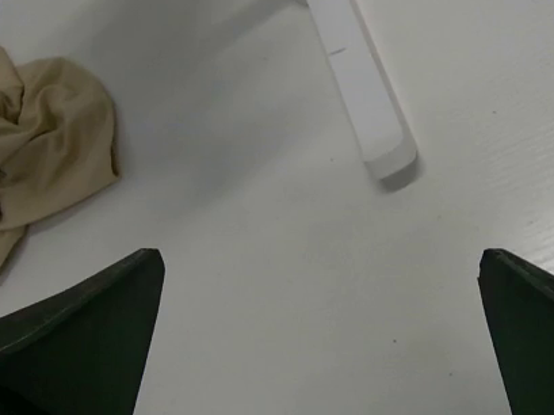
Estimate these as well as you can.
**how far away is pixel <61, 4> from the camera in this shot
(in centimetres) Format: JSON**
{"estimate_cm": 58.8}

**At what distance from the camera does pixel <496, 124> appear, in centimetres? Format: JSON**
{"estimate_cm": 29.8}

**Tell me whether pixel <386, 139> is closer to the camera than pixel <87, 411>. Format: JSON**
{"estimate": false}

